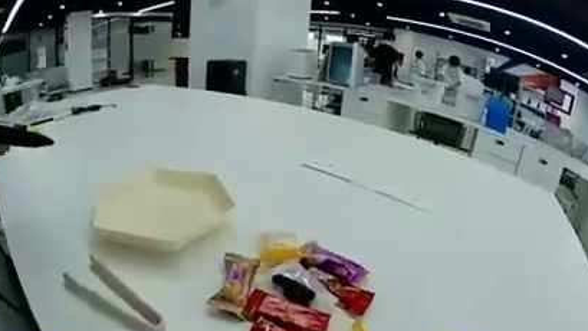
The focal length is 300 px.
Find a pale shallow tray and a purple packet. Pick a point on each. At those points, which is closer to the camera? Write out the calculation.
Pale shallow tray: at (160, 209), depth ≈ 45.5 cm
Purple packet: at (322, 259), depth ≈ 35.4 cm
Compare the depths: 35.4 < 45.5
Answer: purple packet
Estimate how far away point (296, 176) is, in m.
0.611
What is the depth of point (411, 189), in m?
0.594
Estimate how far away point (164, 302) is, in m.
0.300
